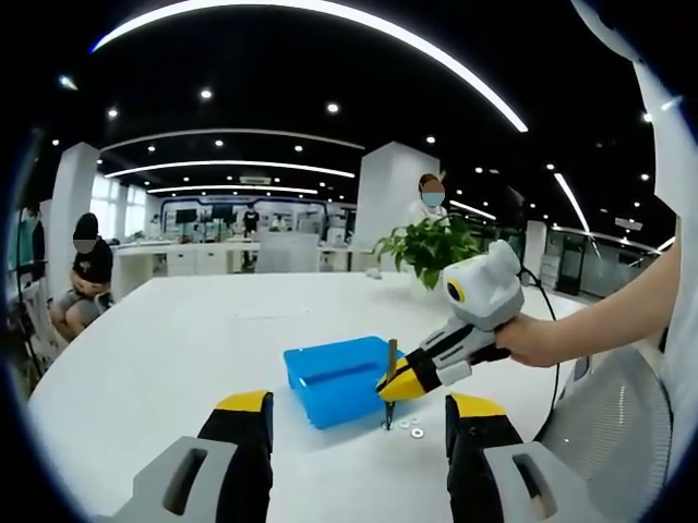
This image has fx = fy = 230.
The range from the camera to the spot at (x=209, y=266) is 212 centimeters.
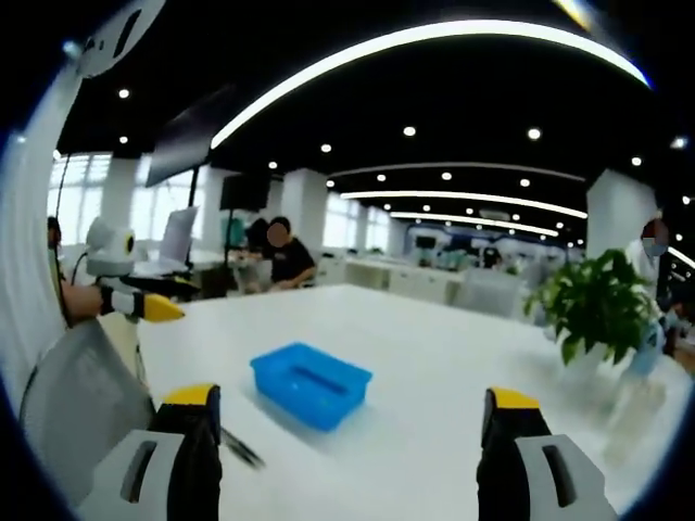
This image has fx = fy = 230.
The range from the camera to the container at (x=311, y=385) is 37 centimeters.
